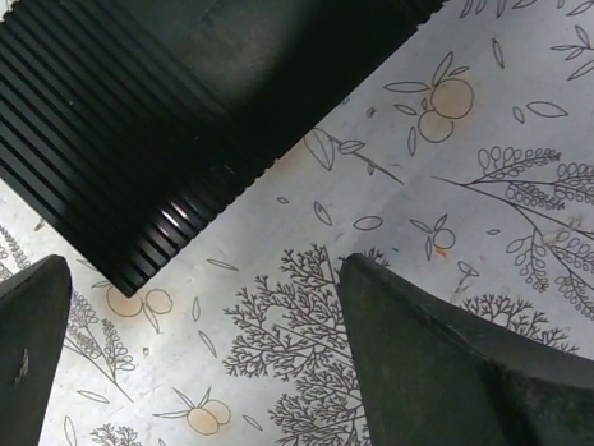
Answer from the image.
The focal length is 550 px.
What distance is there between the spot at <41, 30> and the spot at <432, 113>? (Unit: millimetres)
~95 mm
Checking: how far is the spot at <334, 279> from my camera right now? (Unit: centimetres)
Estimated at 15.9 cm.
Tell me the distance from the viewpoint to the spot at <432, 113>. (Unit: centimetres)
Around 14.3 cm.
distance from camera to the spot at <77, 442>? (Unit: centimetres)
18.3 cm.
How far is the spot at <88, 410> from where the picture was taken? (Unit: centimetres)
Estimated at 17.8 cm.
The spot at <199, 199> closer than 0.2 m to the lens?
Yes.
